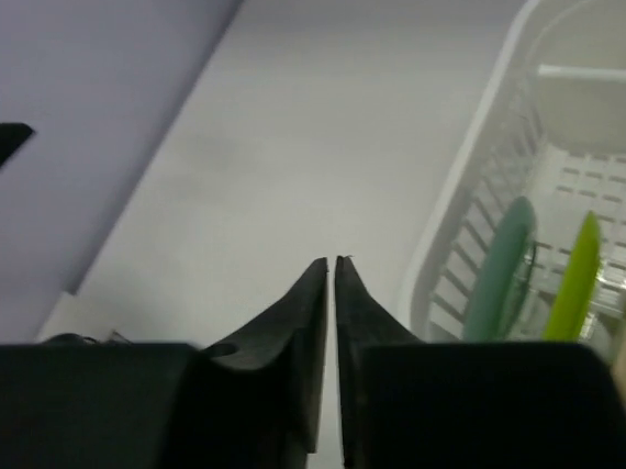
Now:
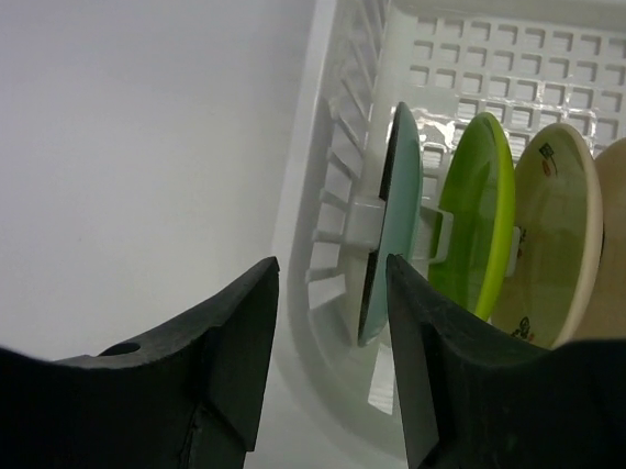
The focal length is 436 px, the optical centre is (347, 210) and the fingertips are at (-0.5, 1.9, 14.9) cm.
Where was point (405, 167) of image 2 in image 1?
[509, 240]
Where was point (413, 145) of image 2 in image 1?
[521, 227]
